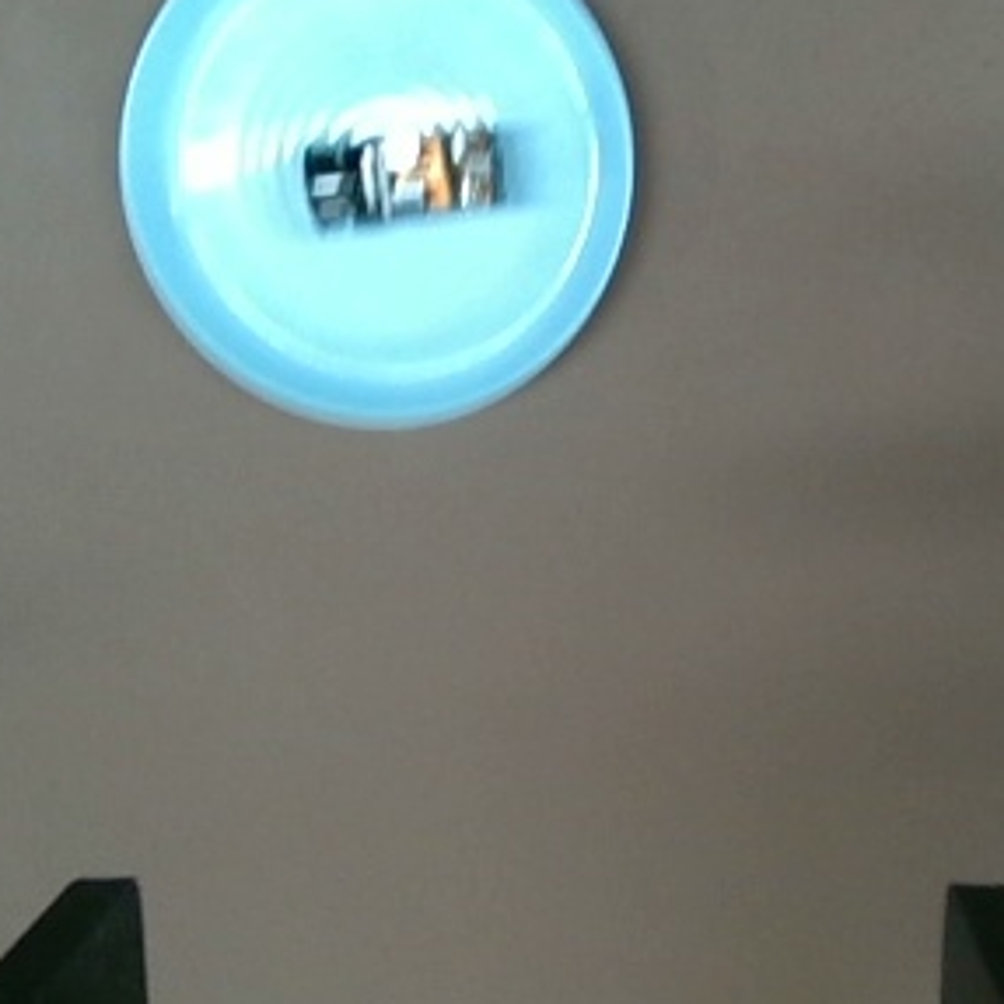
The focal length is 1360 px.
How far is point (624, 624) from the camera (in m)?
0.537
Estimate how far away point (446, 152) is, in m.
0.479
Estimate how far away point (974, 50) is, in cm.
48.9
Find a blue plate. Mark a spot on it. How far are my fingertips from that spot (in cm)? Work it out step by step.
Where the fingertips would meet: at (545, 957), depth ≈ 16.4 cm
Blue plate: at (358, 19), depth ≈ 48.8 cm
Forward = object depth − fingertip depth = 48.8 − 16.4 = 32.4 cm
Right of the fingertips ≈ -8.8 cm
Down from the fingertips ≈ -21.6 cm
Total distance = √(forward² + right² + down²) = √(32.4² + (-8.8)² + (-21.6)²) = 39.9 cm
